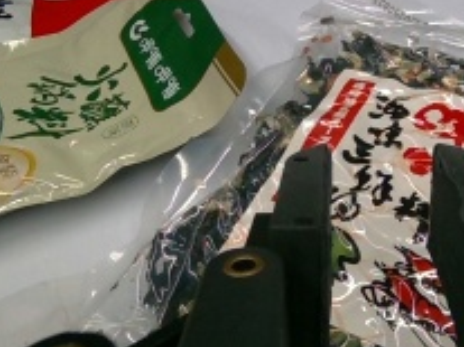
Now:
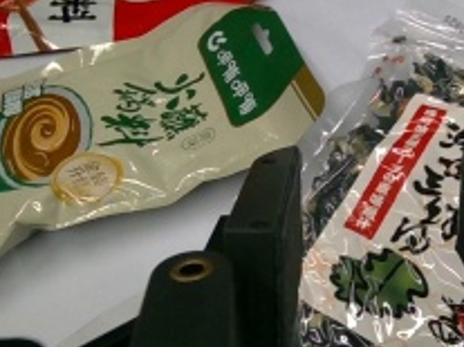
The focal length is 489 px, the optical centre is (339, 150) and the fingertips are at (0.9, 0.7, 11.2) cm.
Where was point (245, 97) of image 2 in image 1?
[169, 81]
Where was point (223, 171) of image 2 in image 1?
[145, 155]
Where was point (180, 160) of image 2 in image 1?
[100, 149]
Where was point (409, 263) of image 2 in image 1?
[339, 230]
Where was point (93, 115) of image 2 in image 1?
[3, 109]
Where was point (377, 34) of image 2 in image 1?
[305, 17]
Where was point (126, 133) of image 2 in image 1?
[41, 125]
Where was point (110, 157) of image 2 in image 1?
[22, 150]
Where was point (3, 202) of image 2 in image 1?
out of view
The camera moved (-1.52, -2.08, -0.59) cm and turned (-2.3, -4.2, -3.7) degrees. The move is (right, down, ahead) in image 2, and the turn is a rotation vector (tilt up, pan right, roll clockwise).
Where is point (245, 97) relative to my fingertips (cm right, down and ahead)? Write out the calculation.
Same point in image 1: (169, 81)
Lens distortion: small
Without the rotation = (169, 81) rotated by (2.3, 4.2, 3.7) degrees = (213, 53)
Parallax in y = 53 - 97 = -44 px
Pixels from centre = 53 - 150 = -97 px
Depth = (focal length * move down - pixels from centre * move ahead) / parallax = (489 * (-2.08) - (-97) * (-0.59)) / (-44) = (-1017.12 - 57.23) / (-44) = -1074.35 / (-44) = 24.4 cm
Right of the camera = (x - centre x) * depth / focal length = (245 - 339) * 24.4 / 489 = -4.7 cm
Down from the camera = (y - centre y) * depth / focal length = (97 - 150) * 24.4 / 489 = -2.6 cm
From the fingertips = (right, down, depth) - fingertips = (-4.7, -2.6, 24.4) - (0.9, 0.7, 11.2) = (-5.6, -3.3, 13.2) cm
Between the fingers? no
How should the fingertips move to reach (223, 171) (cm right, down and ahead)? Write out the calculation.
Same point in image 1: (145, 155)
Lens distortion: small
Without the rotation = (145, 155) rotated by (2.3, 4.2, 3.7) degrees = (186, 124)
Parallax in y = 124 - 171 = -47 px
Pixels from centre = 124 - 150 = -26 px
Depth = (focal length * move down - pixels from centre * move ahead) / parallax = (489 * (-2.08) - (-26) * (-0.59)) / (-47) = (-1017.12 - 15.34) / (-47) = -1032.46 / (-47) = 22.0 cm
Right of the camera = (x - centre x) * depth / focal length = (223 - 339) * 22.0 / 489 = -5.2 cm
Down from the camera = (y - centre y) * depth / focal length = (171 - 150) * 22.0 / 489 = 0.9 cm
From the fingertips = (right, down, depth) - fingertips = (-5.2, 0.9, 22.0) - (0.9, 0.7, 11.2) = (-6.1, 0.2, 10.8) cm
Between the fingers? no
